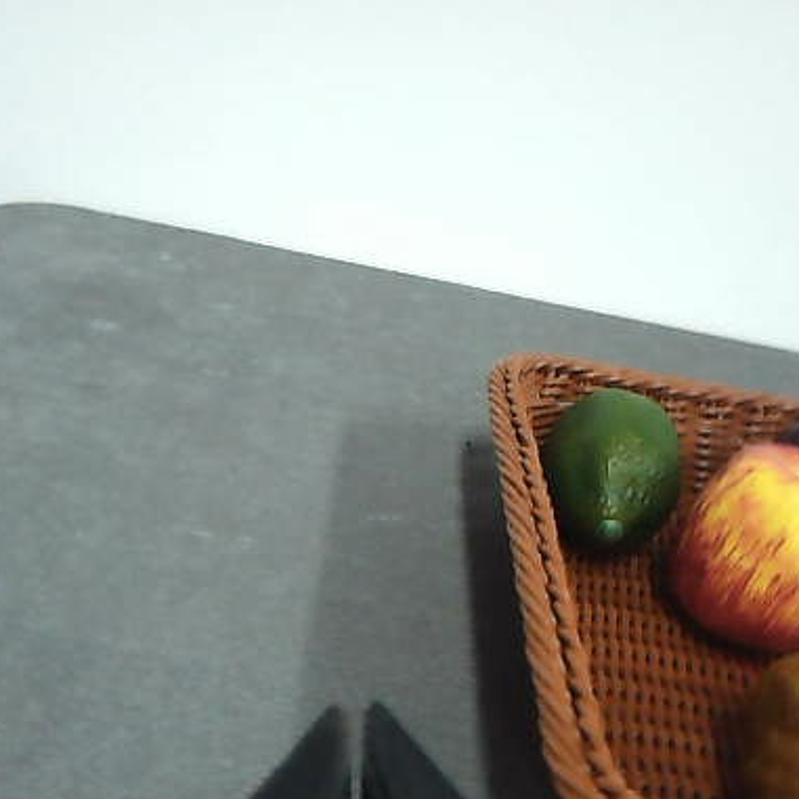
Which way in the image would the red-yellow apple need to slide to cover the green fruit near (613, 466), right or left?
Answer: left
Which edge of the photo, right or left, is the red-yellow apple nearer to?
Answer: right
